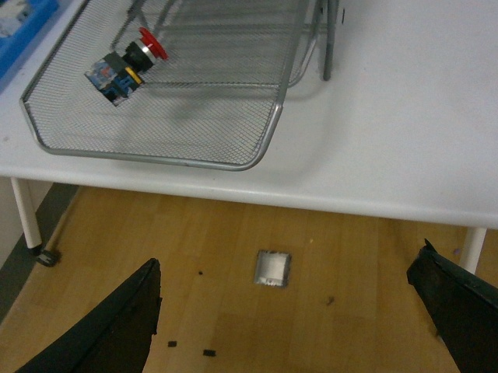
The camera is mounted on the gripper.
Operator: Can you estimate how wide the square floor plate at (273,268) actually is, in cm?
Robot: About 11.3 cm
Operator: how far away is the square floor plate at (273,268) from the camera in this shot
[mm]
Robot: About 1075 mm
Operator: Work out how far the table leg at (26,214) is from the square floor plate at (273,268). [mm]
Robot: About 957 mm
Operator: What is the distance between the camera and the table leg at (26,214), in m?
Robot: About 1.170 m
